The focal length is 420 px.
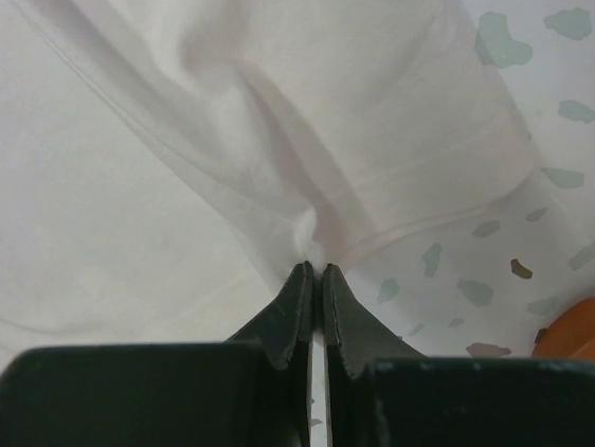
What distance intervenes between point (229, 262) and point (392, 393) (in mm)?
168

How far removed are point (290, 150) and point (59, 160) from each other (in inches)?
3.77

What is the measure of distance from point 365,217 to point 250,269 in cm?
6.0

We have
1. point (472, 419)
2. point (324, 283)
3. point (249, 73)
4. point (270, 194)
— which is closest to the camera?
point (472, 419)

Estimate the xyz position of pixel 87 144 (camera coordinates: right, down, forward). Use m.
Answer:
(-0.084, -0.031, 0.170)

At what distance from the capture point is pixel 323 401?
0.242m

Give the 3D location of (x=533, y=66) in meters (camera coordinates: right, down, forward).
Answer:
(0.080, -0.053, 0.136)

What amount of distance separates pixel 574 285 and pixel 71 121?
0.225m

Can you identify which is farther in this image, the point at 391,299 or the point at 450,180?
the point at 391,299

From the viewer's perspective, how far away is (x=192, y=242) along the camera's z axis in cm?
19.0

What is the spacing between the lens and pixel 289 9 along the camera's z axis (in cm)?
13.6

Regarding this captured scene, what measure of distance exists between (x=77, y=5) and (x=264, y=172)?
0.276 ft

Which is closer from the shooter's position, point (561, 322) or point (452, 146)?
point (452, 146)

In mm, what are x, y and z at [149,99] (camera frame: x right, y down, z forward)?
(-55, -46, 157)

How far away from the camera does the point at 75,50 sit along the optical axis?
150 millimetres

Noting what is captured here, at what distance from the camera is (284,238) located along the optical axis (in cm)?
18.0

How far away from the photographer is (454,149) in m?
0.155

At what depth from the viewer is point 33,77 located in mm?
158

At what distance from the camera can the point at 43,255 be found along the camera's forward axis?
0.669 ft

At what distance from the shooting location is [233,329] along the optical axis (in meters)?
0.218

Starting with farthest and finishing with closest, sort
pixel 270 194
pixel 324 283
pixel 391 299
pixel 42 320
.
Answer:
pixel 42 320 > pixel 391 299 > pixel 270 194 > pixel 324 283

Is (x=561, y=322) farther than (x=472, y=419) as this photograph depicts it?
Yes

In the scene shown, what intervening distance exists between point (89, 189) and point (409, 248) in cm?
14.0
